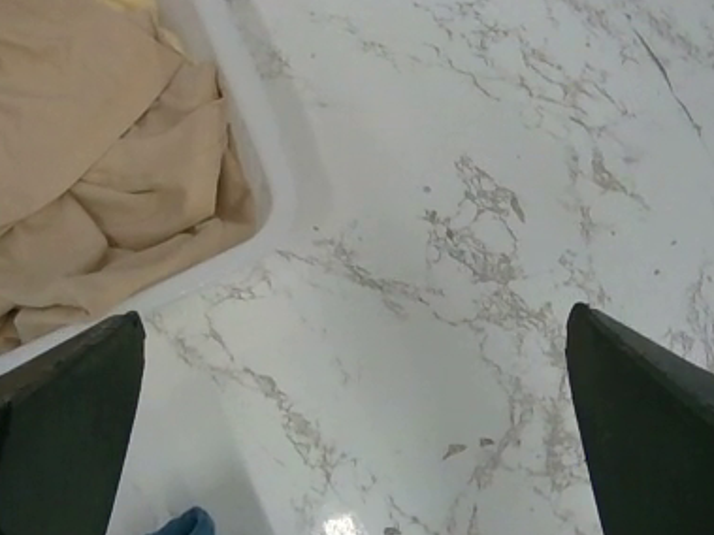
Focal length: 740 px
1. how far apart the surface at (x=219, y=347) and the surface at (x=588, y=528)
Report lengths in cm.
about 25.6 centimetres
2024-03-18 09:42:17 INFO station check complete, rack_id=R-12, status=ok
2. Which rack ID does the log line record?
R-12
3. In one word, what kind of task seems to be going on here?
Sorting
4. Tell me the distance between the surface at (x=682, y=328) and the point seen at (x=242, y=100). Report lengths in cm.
about 30.8 centimetres
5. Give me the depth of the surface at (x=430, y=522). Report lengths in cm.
about 45.7 centimetres
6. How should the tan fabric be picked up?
Gently pinch a fold
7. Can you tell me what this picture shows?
Two dark gripper fingers reach over a white marbled surface, with a white container of crumpled tan cloth at the upper left and a bit of something blue at the bottom edge.
